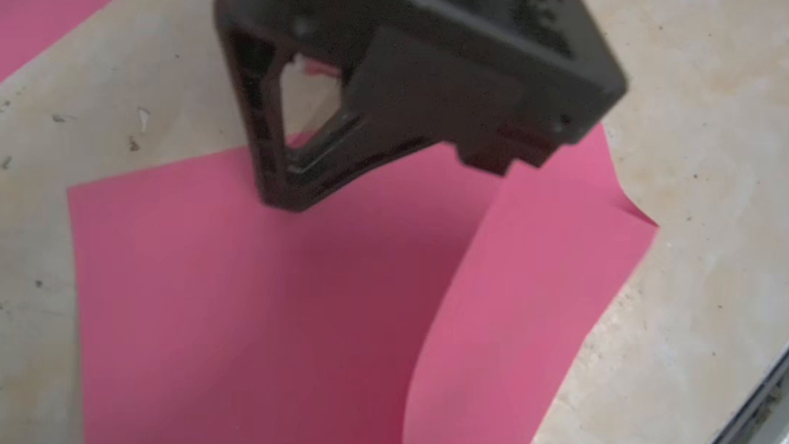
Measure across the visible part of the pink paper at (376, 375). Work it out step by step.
Real span ≈ 15.3 cm
Opposite edges: (83, 393), (569, 364)
Apparent span = √((569 - 83)² + (393 - 364)²) = 487 px
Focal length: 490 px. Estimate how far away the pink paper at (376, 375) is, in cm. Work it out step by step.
Depth = focal length × real span / apparent span = 490 × 15.3 / 487 = 15.4 cm
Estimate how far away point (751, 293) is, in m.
0.18
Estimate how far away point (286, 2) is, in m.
0.06
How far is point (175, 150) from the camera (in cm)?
16.3
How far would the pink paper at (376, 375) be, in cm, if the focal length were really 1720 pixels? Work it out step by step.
Depth = focal length × real span / apparent span = 1720 × 15.3 / 487 = 54.0 cm
